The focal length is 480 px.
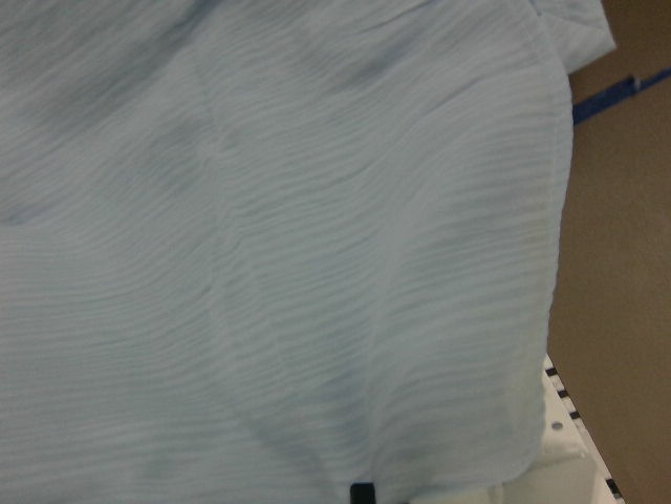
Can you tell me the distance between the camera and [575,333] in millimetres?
302

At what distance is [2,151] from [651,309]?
0.385 metres

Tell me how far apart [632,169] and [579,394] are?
15.0 centimetres

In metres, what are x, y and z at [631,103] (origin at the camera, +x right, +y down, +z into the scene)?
(0.151, -0.075, 0.247)

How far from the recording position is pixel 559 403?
32.0 cm

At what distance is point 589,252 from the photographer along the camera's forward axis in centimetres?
27.9

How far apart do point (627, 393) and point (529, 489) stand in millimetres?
96

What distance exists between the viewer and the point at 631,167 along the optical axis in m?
0.259

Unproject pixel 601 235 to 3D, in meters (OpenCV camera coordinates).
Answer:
(0.150, -0.008, 0.274)

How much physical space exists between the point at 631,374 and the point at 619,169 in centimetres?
13.6

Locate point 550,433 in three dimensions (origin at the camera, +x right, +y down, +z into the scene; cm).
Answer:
(14.6, 12.4, 32.9)

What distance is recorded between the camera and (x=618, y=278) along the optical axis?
0.284m

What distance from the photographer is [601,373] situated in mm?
310

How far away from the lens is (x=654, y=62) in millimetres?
238

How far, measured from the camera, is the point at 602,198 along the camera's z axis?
26.7 cm

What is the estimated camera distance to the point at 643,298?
0.287 m

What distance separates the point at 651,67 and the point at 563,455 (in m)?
0.249
